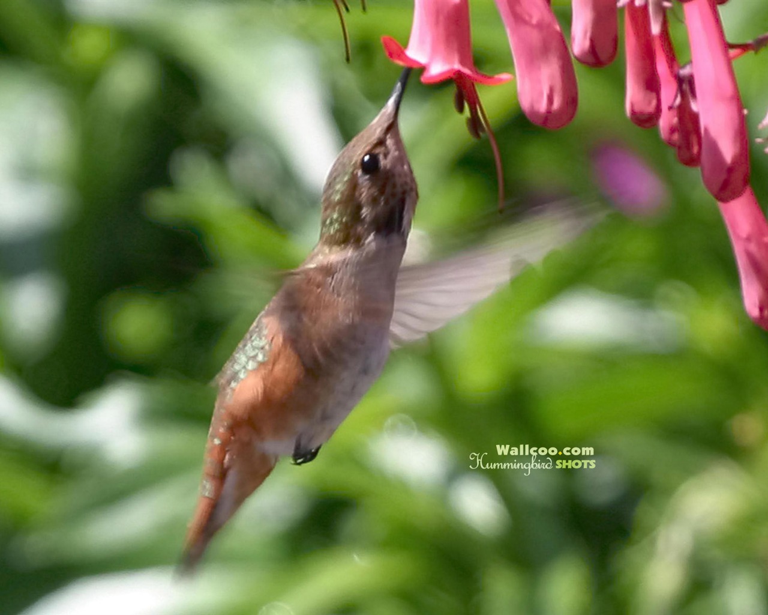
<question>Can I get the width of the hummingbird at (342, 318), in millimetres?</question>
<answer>I'd say 19 millimetres.</answer>
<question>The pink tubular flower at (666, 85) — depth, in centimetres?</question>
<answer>About 23.1 centimetres from the camera.</answer>
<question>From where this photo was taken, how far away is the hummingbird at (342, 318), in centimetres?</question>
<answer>The hummingbird at (342, 318) sits about 27.0 centimetres away.</answer>
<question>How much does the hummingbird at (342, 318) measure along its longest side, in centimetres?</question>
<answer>8.2 centimetres.</answer>
